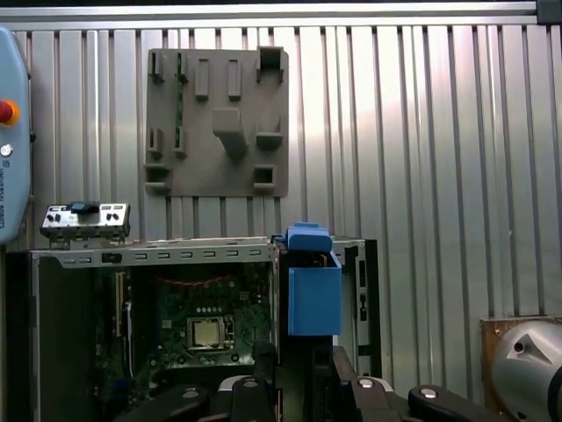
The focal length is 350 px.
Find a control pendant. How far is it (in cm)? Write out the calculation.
Pixel: (10, 132)
Endpoints: (15, 38), (15, 237)
Apparent span = 237 - 38 = 199 px
Real span: about 27.1 cm
Depth = focal length * real span / apparent span = 350 * 27.1 / 199 = 47.7 cm
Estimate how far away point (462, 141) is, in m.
0.530
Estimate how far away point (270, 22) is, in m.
0.523
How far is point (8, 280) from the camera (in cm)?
32.5
